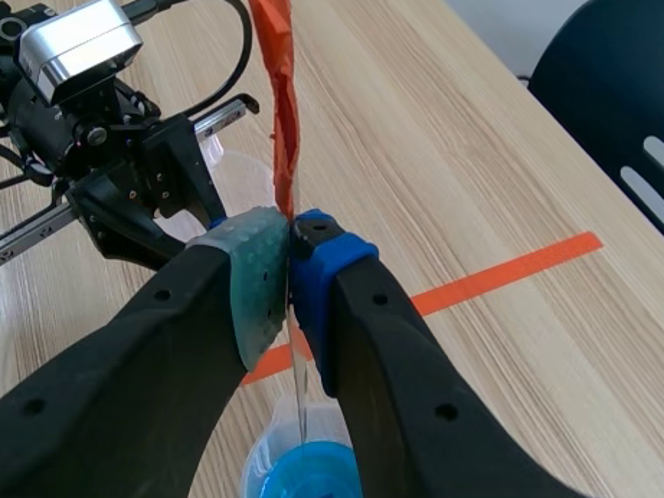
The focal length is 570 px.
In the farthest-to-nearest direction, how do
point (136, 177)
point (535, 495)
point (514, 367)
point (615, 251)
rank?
point (615, 251) > point (514, 367) > point (136, 177) > point (535, 495)

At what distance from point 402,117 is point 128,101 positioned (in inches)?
14.25

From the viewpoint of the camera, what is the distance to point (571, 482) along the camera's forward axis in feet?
1.33

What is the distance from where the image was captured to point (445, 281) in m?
0.50

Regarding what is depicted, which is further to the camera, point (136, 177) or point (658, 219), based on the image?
point (658, 219)

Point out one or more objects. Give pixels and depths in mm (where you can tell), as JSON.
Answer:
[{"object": "plate", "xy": [244, 183], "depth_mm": 552}, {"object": "beaker", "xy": [306, 490]}]

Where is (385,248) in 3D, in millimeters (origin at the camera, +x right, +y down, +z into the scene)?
(49, -1, 516)

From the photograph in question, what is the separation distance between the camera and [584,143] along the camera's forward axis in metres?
0.76

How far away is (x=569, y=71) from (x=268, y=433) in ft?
1.94

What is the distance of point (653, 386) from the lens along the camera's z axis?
449 mm

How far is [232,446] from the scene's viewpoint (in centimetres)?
41.2

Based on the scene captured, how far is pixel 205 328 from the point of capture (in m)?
0.09

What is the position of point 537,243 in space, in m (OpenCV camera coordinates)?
(0.193, -0.005, 0.524)

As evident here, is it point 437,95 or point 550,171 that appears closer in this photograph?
point 550,171

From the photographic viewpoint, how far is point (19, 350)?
0.45 m

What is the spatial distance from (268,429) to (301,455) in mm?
32

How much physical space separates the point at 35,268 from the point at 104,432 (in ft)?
1.57

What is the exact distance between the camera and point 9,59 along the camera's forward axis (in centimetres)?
30.2
